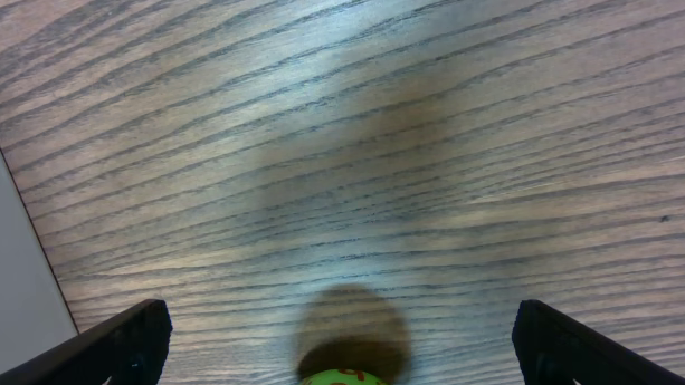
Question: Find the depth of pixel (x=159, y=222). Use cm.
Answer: 16.5 centimetres

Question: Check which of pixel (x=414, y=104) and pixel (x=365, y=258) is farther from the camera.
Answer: pixel (x=365, y=258)

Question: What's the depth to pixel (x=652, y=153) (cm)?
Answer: 14.0 centimetres

